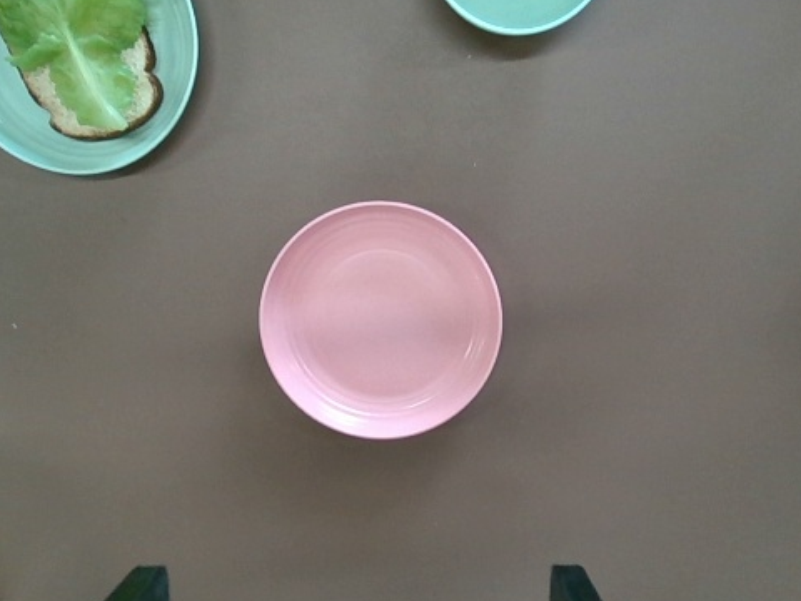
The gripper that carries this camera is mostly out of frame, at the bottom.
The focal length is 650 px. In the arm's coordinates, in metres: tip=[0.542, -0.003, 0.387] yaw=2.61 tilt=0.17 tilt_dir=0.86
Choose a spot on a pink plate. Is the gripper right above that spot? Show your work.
Pink plate: at (381, 304)
Going straight down, the gripper lands at: (403, 294)
Error right in the picture ≈ -0.019 m
Error up in the picture ≈ -0.009 m
Picture right, in the arm's axes = (cos(yaw), sin(yaw)) = (cos(2.61), sin(2.61)) = (-0.862, 0.507)
Picture up, in the arm's axes = (-sin(yaw), cos(yaw)) = (-0.507, -0.862)
Move = error right · picture right + error up · picture up = -0.019 · (-0.862, 0.507) + (-0.009) · (-0.507, -0.862) = (0.021, -0.002) m
New position = tip + move = (0.542, -0.003) + (0.021, -0.002) = (0.563, -0.005) m
Length of the move = √(0.021² + (-0.002)²) = 0.021 m
Lined up (within 0.02 m)? 0.021 ≥ 0.02, so no
